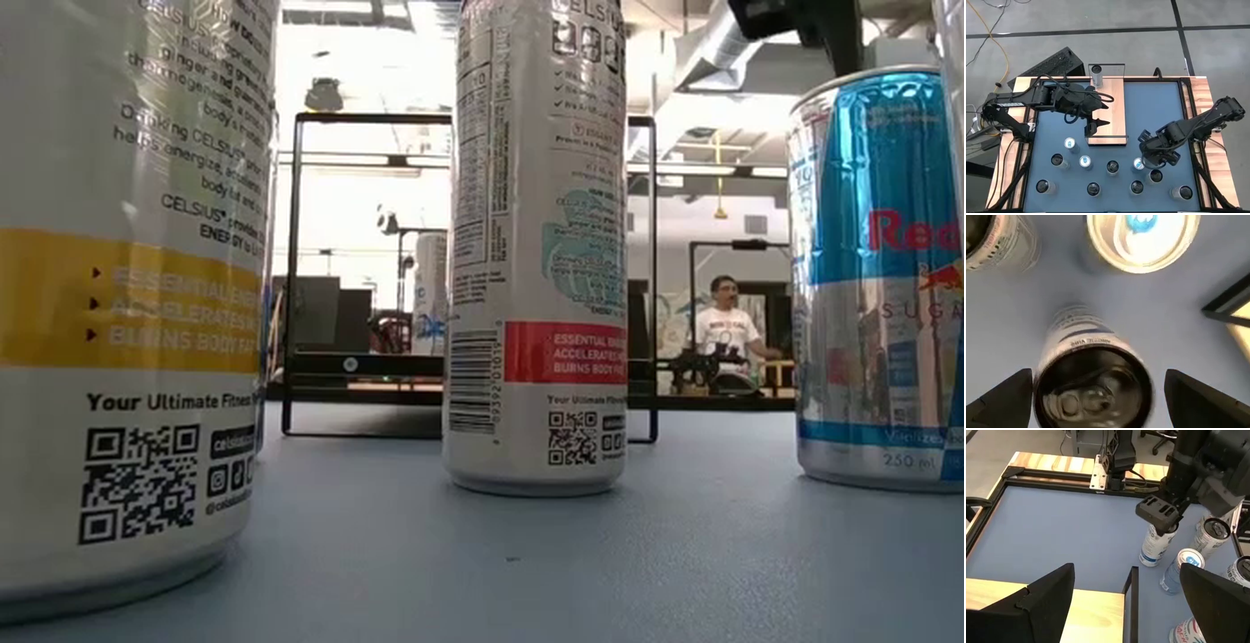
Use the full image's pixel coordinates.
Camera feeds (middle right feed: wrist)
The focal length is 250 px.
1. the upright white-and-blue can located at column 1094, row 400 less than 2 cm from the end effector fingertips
Yes.
